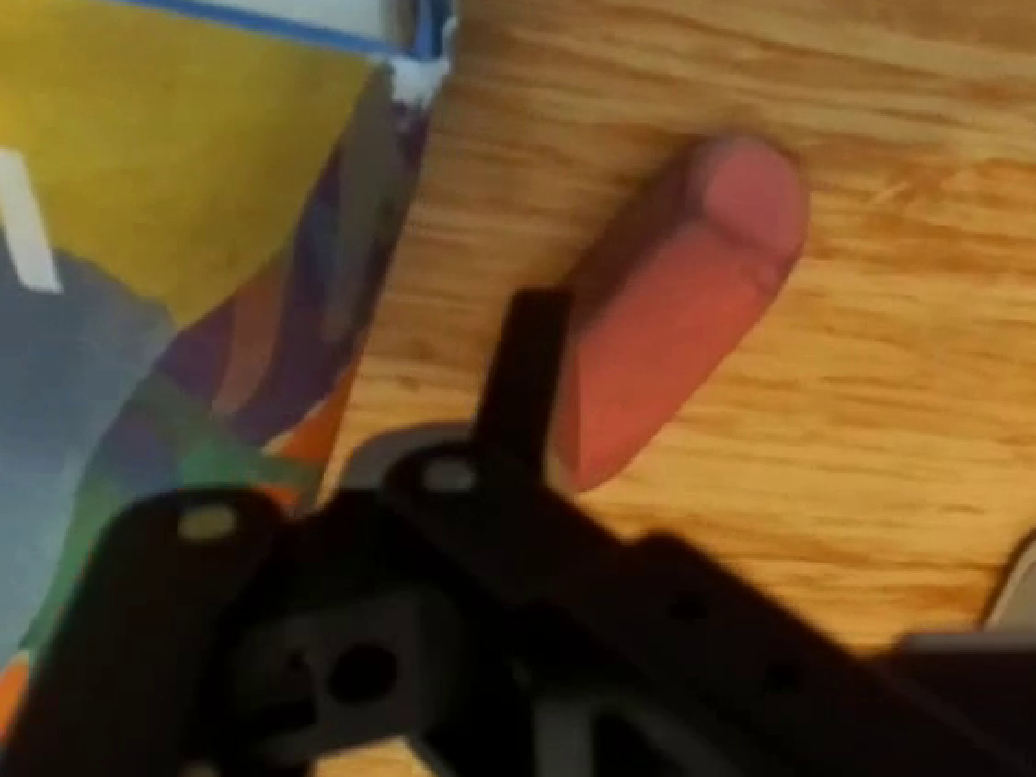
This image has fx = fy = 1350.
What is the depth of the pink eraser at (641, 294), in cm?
17.6
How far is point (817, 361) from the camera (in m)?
0.200
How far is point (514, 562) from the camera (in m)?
0.101
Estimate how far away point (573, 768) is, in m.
0.098
